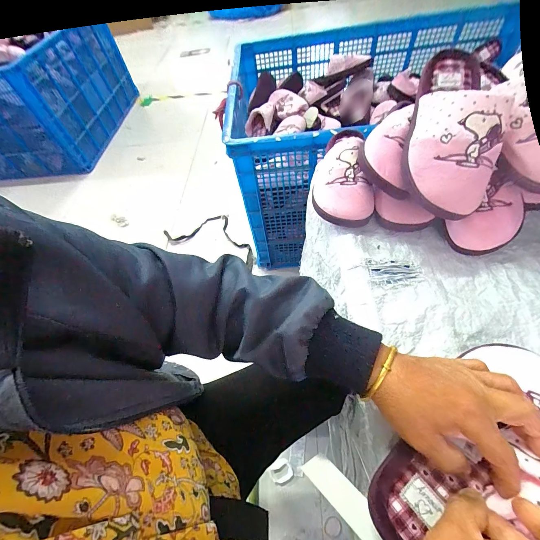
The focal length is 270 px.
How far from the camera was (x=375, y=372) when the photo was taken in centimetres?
25.2

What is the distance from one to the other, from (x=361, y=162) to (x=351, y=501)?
1.452 feet

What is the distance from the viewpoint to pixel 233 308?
0.280 meters

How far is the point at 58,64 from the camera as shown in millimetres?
1330

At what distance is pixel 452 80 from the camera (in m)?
0.382

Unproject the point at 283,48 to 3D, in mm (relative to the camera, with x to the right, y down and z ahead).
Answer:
(51, -825, 1020)

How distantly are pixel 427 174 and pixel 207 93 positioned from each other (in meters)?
1.880

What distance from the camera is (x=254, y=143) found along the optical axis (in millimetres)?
625

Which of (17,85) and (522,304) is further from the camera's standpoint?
(17,85)

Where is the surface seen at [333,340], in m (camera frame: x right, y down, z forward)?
(0.066, 0.073, 0.281)

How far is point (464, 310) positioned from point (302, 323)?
0.244m

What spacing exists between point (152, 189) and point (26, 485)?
1.591m

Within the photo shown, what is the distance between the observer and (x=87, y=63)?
56.24 inches

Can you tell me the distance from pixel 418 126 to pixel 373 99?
836 millimetres

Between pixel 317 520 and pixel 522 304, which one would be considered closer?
pixel 522 304

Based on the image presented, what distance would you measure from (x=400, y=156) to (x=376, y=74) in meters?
0.929

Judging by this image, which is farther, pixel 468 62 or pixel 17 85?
pixel 17 85

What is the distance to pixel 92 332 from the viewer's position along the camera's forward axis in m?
0.179

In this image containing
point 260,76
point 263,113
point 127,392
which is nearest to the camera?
point 127,392

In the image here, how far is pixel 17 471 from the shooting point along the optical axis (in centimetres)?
12.7

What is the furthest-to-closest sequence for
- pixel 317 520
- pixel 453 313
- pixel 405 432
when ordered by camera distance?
1. pixel 317 520
2. pixel 453 313
3. pixel 405 432

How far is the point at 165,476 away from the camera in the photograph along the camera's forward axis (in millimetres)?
205

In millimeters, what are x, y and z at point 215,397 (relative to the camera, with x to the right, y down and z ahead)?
(-89, 207, 444)
